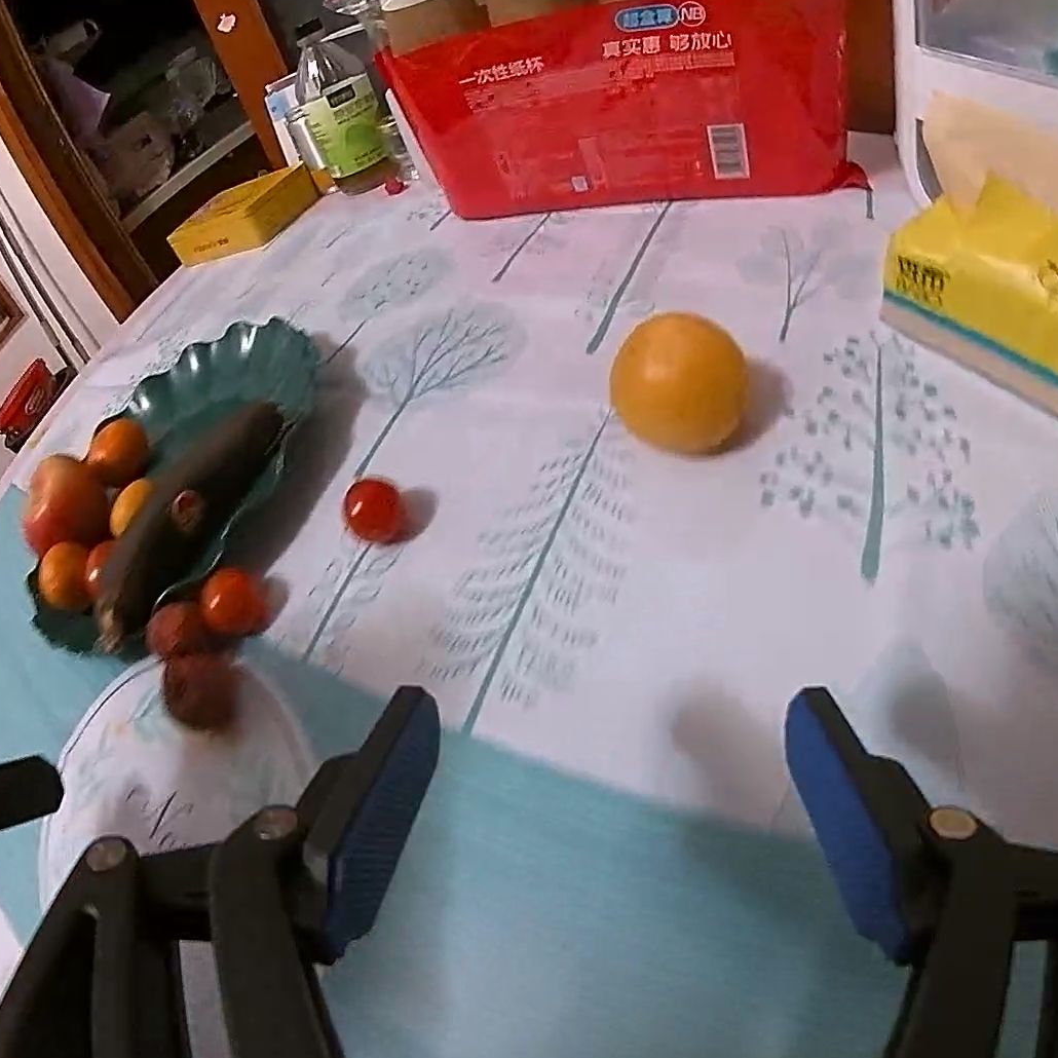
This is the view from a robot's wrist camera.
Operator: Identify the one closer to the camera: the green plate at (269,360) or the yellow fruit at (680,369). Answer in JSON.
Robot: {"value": "yellow fruit"}
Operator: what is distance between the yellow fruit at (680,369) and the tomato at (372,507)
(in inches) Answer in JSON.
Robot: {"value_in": 5.1}
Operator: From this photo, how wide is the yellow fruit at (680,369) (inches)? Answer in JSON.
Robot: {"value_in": 2.0}
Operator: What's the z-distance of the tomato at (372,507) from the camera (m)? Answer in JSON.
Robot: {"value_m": 0.236}
